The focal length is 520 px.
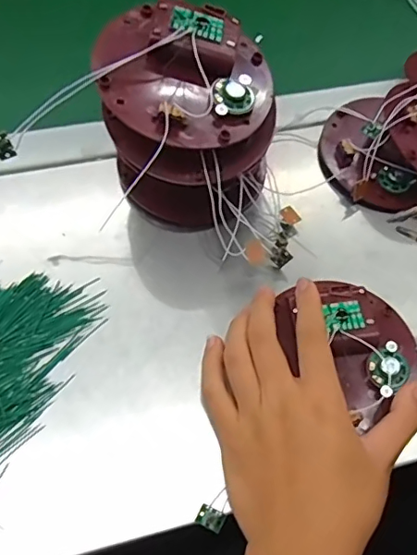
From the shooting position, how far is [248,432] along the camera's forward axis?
0.314 metres

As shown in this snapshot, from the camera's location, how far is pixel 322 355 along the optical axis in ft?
1.057

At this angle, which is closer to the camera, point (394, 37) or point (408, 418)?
point (408, 418)

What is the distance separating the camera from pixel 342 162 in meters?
0.446

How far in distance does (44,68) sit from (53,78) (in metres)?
0.013

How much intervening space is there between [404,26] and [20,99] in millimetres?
426

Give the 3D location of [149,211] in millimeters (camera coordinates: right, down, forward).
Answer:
(-47, -53, 424)

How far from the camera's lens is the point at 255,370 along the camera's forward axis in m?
0.326

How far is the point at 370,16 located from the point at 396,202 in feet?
0.868

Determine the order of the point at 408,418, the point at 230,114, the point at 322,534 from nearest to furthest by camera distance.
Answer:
the point at 322,534
the point at 408,418
the point at 230,114

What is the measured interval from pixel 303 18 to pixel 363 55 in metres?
0.080

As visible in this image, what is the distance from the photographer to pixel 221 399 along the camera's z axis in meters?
0.335

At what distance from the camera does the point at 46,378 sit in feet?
1.174

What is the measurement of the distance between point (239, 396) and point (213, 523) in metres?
0.080

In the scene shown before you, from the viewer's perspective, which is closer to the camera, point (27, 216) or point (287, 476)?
point (287, 476)

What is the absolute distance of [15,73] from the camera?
590 mm

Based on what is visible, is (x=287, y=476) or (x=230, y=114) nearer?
(x=287, y=476)

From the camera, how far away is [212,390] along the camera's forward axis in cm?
34.2

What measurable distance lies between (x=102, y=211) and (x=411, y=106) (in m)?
0.263

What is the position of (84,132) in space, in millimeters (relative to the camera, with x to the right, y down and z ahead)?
(-104, -122, 452)

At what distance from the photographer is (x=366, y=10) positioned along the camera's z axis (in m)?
0.571

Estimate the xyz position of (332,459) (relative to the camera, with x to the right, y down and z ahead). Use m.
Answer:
(0.072, 0.105, 0.290)

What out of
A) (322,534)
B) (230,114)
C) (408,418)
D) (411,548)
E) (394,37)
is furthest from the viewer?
(394,37)
